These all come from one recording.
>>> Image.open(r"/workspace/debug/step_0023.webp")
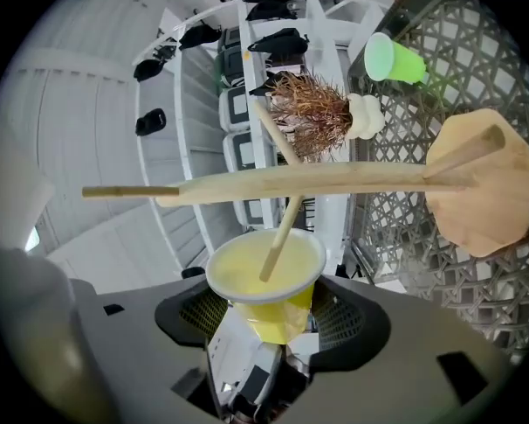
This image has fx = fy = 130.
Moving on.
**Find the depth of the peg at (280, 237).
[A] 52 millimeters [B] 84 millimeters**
B

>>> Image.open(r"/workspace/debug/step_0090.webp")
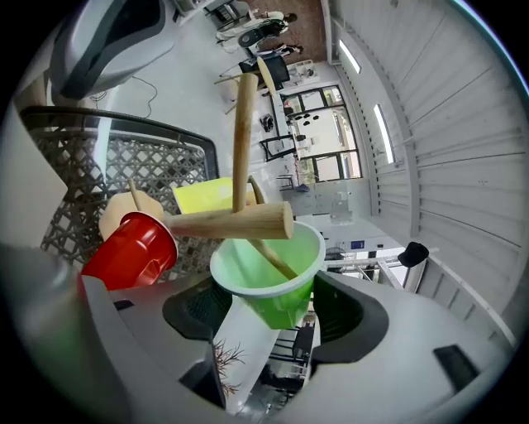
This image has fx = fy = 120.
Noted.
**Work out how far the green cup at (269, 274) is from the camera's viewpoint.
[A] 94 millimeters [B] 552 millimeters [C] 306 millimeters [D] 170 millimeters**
A

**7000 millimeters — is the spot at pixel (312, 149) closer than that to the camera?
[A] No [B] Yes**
B

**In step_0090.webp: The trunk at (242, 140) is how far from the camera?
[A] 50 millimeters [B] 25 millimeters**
A

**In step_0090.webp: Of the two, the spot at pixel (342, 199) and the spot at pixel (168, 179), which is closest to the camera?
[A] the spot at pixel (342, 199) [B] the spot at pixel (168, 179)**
B

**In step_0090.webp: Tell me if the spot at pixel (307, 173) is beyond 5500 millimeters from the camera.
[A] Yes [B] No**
B

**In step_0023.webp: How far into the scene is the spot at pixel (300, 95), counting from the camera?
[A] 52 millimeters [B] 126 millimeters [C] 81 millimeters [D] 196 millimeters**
D

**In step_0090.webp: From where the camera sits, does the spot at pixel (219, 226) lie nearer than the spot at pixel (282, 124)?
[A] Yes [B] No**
A

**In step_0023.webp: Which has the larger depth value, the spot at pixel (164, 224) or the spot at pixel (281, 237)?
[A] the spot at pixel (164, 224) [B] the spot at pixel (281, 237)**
A

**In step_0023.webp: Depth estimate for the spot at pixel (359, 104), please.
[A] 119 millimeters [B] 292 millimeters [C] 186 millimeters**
C

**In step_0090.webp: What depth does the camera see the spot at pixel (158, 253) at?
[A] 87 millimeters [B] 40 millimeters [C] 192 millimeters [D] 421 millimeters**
A

